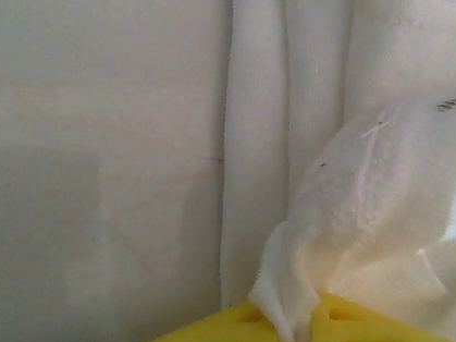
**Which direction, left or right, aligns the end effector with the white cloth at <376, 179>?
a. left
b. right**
b. right

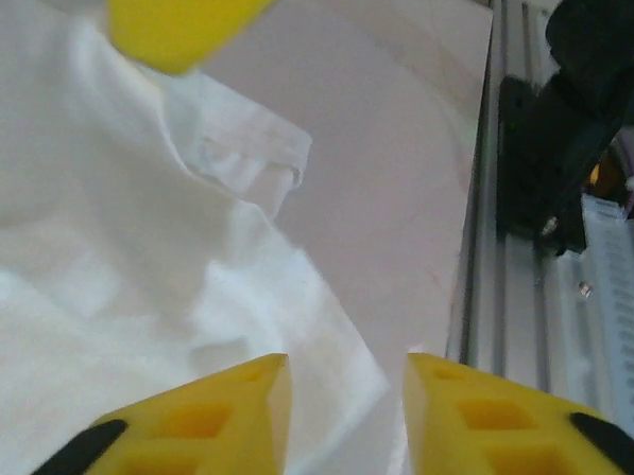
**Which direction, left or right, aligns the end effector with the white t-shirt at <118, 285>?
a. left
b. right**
a. left

